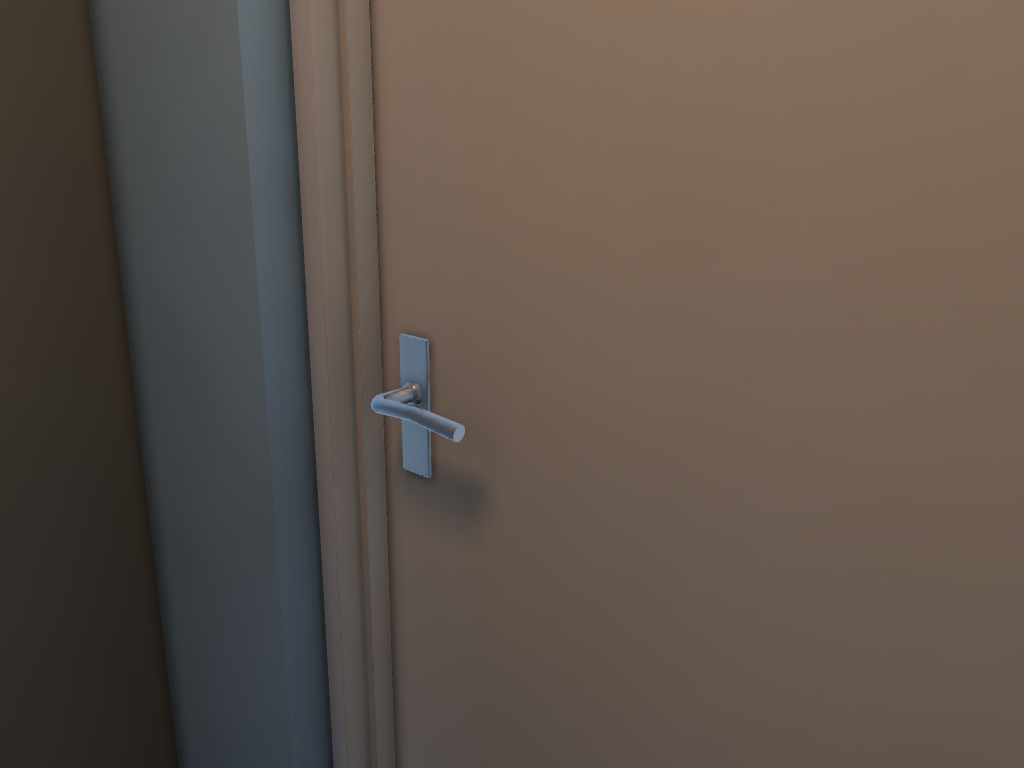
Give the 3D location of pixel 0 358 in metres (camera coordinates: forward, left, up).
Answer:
(0.979, 0.568, 0.028)

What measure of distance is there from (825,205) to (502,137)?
297 millimetres

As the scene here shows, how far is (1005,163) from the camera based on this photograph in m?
0.513

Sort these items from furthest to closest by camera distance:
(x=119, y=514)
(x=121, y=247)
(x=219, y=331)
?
(x=119, y=514) → (x=121, y=247) → (x=219, y=331)

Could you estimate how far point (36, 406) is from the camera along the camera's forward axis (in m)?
1.018

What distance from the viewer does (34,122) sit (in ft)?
3.141

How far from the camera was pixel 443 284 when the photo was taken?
2.807ft

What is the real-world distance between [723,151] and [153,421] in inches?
30.47

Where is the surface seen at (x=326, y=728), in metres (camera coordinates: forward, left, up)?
(1.048, 0.221, -0.410)

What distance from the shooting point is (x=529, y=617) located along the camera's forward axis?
0.871m

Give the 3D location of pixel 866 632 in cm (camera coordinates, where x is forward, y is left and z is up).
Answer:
(63.2, -25.4, -17.8)

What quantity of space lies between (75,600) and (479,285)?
0.686 m

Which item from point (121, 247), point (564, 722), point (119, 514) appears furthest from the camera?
point (119, 514)

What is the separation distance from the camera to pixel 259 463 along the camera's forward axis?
3.049 feet

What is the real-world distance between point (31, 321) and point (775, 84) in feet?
2.739

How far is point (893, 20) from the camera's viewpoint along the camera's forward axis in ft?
1.764

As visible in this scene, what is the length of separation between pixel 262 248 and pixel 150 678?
68.1 centimetres

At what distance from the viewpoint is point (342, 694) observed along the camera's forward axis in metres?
1.018

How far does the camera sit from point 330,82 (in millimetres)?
840

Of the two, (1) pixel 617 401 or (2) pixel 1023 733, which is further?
(1) pixel 617 401

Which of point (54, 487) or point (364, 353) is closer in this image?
point (364, 353)

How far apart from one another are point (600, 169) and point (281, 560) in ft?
1.772

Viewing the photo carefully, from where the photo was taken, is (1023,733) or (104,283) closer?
(1023,733)
